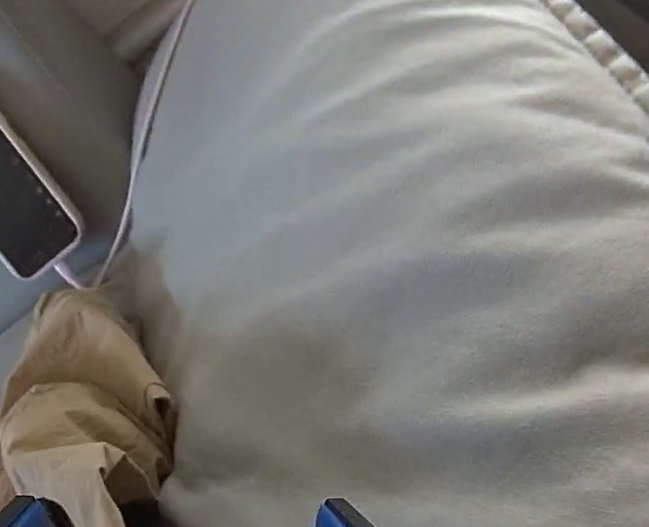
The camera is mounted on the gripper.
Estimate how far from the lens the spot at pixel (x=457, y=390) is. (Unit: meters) 0.22 meters
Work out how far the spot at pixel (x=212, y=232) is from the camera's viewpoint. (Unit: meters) 0.34 meters
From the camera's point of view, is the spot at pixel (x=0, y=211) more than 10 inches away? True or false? True
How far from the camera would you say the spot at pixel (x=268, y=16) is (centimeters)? 39 centimeters
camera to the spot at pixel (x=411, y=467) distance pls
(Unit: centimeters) 21 centimeters
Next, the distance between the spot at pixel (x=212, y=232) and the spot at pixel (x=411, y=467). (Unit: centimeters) 18 centimeters
